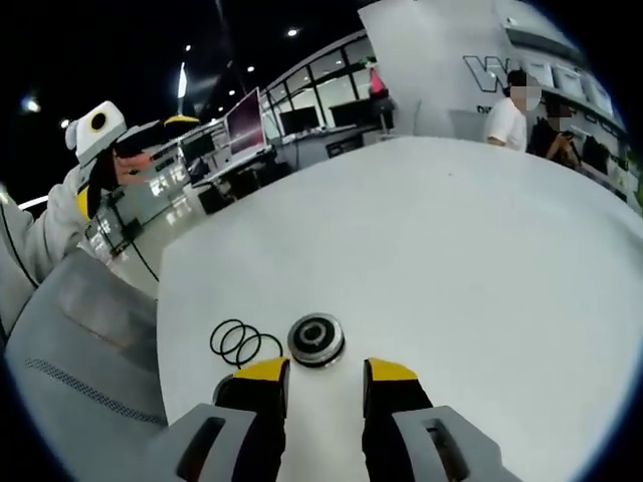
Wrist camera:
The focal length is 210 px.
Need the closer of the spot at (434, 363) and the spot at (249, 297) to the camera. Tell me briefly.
It looks like the spot at (434, 363) is nearer.
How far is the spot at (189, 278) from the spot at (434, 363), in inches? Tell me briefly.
They're about 13.8 in apart.
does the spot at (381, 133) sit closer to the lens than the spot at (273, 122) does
Yes
